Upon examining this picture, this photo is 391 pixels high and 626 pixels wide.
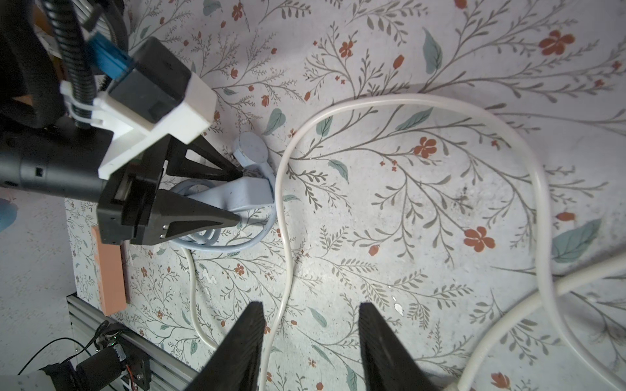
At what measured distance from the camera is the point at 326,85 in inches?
8.22

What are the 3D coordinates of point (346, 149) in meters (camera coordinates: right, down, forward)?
(0.034, -0.037, 0.206)

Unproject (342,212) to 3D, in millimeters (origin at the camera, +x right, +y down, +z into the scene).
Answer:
(32, 19, 214)

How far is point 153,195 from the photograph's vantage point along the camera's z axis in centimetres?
17.4

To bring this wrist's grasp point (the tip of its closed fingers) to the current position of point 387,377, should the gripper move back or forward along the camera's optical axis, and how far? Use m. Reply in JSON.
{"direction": "back", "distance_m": 0.030}

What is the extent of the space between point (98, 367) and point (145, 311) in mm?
143

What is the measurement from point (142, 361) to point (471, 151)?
0.617 meters

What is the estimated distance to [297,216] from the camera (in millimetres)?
239

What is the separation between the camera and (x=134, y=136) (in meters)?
0.143

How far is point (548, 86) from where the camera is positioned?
141 mm

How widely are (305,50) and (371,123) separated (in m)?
0.096

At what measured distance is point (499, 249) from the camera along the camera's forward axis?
0.161 metres

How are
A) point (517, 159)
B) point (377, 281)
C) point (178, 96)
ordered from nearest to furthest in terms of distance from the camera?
point (178, 96), point (517, 159), point (377, 281)

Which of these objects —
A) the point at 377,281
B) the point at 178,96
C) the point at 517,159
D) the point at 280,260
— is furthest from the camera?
the point at 280,260

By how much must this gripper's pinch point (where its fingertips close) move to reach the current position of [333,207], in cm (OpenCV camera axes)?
(2.2, -3.6, 12.3)

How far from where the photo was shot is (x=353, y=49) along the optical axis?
0.194 meters

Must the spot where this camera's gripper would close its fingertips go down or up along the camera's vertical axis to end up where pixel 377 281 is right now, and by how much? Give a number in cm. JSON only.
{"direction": "down", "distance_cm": 2.8}

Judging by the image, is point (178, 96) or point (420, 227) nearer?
point (178, 96)

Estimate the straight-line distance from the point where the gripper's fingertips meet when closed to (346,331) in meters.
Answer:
0.160

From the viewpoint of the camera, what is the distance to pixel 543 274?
14.5cm

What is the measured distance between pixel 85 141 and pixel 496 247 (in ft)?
1.028

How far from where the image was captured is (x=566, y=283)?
143mm

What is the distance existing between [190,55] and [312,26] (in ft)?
0.591

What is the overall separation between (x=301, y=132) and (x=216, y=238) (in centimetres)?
17.6

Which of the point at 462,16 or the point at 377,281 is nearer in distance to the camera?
the point at 462,16

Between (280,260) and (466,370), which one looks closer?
(466,370)

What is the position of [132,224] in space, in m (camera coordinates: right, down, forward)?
(-0.131, 0.022, 0.160)
